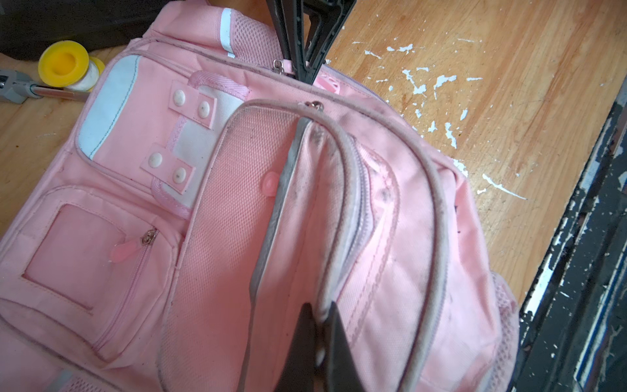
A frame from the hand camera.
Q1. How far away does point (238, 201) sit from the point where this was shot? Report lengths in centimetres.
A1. 14.8 centimetres

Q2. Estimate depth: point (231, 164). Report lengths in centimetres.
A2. 15.3 centimetres

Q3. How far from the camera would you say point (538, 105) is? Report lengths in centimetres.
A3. 26.2 centimetres

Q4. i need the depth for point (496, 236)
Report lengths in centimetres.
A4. 23.8 centimetres

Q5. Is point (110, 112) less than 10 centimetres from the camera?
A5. no

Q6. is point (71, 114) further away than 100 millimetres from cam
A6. yes

